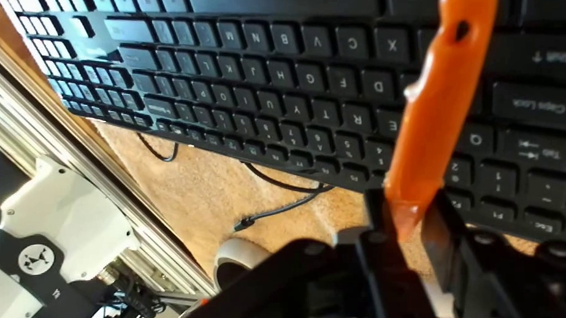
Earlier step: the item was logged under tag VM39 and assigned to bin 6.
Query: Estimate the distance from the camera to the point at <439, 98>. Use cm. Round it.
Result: The picture puts the point at <439, 98> at a depth of 12 cm.
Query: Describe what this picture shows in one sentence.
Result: A black gripper holds a long orange object in front of a black keyboard on a tan surface, with a loose black cable and some white and black equipment nearby.
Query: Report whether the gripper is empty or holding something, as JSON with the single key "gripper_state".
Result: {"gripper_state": "holding something"}
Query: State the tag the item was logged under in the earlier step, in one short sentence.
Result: The item was logged under tag VM39.
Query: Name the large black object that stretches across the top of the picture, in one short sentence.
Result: It is a computer keyboard.
